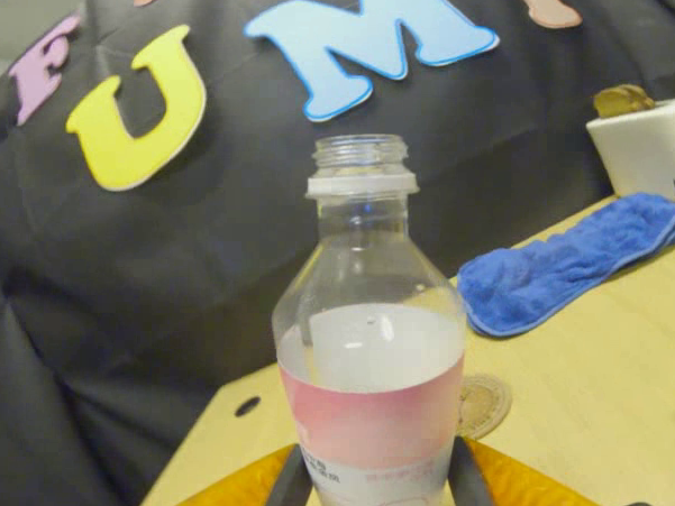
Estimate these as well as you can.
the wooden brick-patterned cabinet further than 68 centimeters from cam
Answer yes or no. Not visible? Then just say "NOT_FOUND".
NOT_FOUND
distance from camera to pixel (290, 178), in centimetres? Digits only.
59.4
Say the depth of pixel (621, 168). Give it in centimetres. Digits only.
45.8
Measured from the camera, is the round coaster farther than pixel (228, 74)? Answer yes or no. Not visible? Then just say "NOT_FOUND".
no
